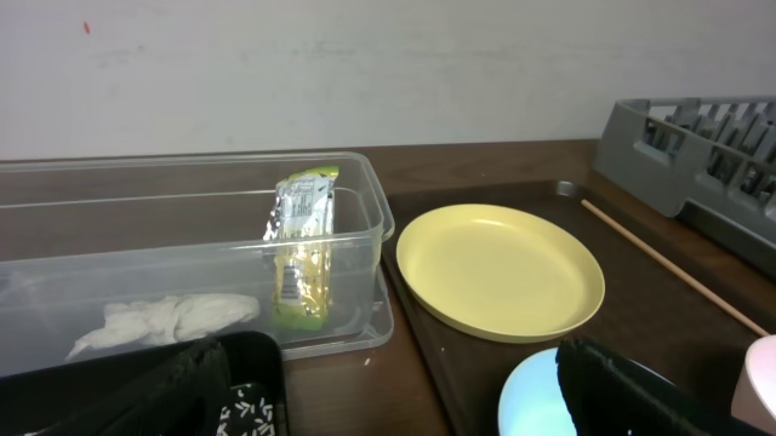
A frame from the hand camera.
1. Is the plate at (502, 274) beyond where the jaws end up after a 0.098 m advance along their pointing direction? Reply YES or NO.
YES
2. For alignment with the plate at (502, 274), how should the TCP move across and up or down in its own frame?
right 10.4 cm; down 13.6 cm
